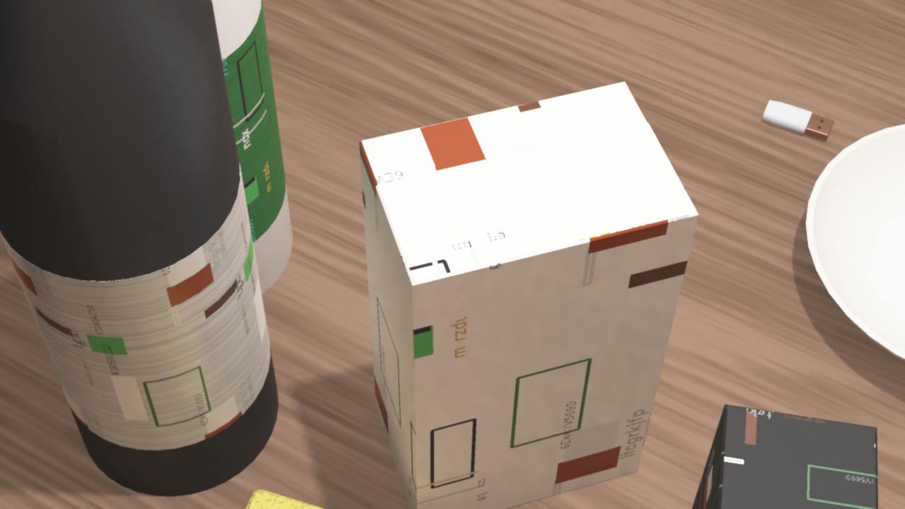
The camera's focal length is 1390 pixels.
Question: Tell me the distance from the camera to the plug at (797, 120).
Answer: ~72.3 centimeters

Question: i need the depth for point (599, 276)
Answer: ~47.5 centimeters

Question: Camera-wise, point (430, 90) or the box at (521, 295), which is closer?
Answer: the box at (521, 295)

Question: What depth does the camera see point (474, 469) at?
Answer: ~55.5 centimeters

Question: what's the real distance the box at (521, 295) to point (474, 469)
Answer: ~11.3 centimeters

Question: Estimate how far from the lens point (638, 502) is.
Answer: ~59.5 centimeters

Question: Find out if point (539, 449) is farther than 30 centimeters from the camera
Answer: yep

